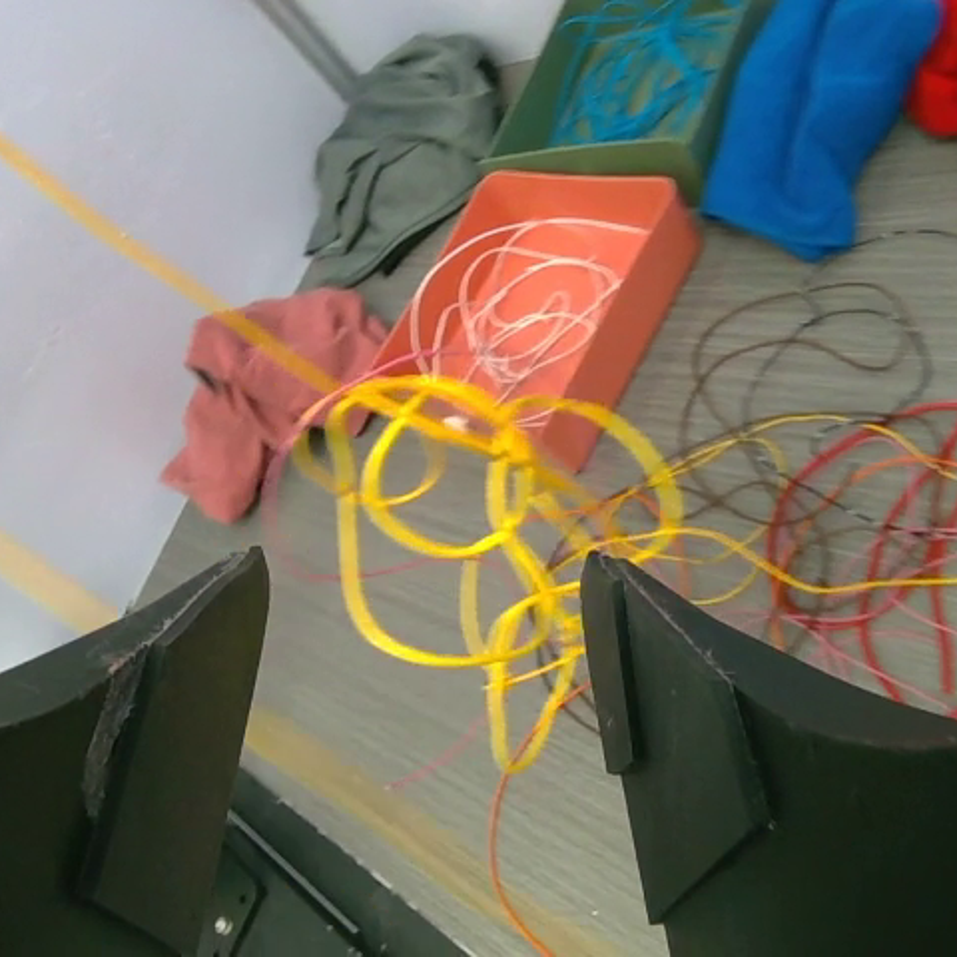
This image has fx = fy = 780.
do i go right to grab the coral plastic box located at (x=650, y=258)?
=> yes
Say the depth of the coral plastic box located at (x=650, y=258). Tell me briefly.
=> I'd estimate 506 mm.
